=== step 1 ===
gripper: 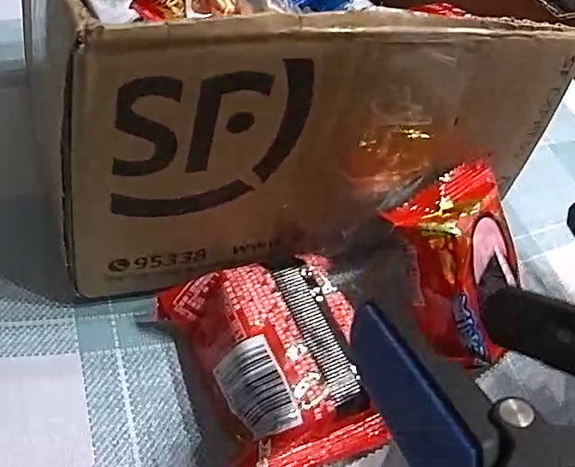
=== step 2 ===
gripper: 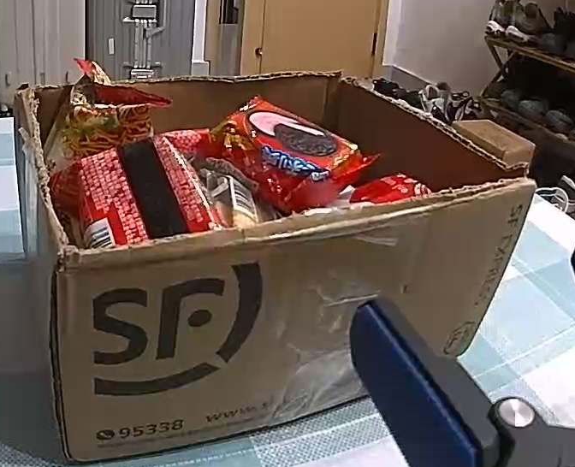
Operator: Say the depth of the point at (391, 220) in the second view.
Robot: Approx. 190 mm.
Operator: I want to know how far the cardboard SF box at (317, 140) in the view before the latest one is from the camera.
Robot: Approx. 160 mm.
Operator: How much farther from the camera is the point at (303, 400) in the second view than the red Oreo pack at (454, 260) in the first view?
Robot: 31 mm.
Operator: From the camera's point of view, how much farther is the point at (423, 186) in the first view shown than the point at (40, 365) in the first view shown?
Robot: Approx. 44 mm.
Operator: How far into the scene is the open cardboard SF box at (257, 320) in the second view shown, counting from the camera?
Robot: Approx. 185 mm.
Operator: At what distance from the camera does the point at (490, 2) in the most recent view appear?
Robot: Approx. 2033 mm.
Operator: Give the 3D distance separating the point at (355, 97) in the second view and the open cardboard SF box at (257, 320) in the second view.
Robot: Approx. 210 mm.
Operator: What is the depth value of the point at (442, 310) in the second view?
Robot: Approx. 247 mm.
